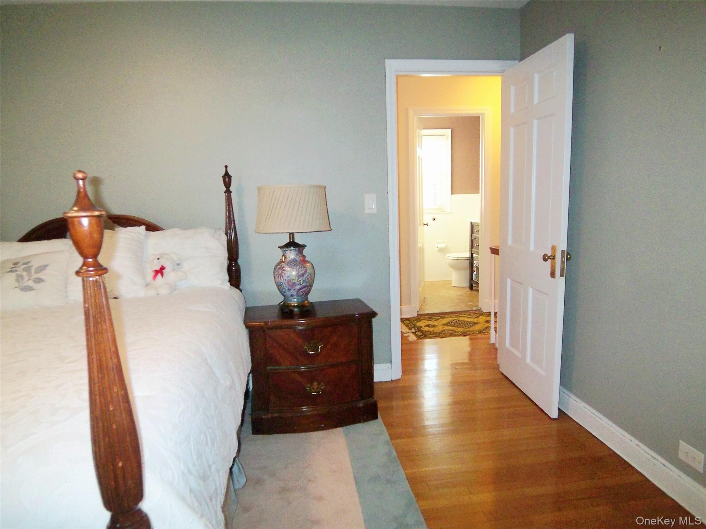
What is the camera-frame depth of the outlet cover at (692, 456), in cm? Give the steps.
Edges: (679, 440), (702, 473)
Real size parallel to the image plane ≈ 15.4 cm
Size in the image = √((702 - 679)² + (473 - 440)²) = 40 px
Focal length ≈ 470 px
Distance from the camera = focal length · real size / size in the image = 470 · 15.4 / 40 = 180.9 cm
